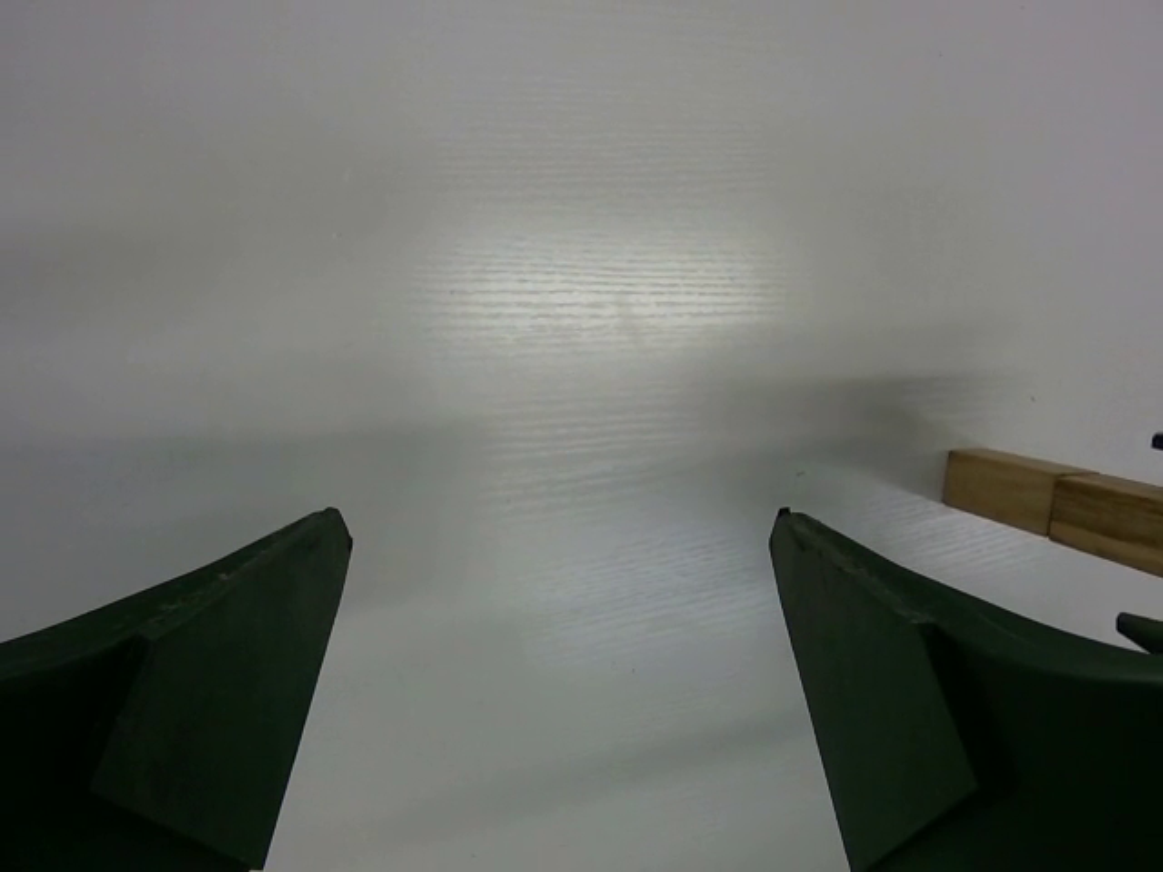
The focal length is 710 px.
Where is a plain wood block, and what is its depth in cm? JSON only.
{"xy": [1007, 489], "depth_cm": 33.5}
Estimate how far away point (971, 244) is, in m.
0.349
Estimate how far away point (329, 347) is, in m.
0.258
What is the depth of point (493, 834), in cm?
31.4
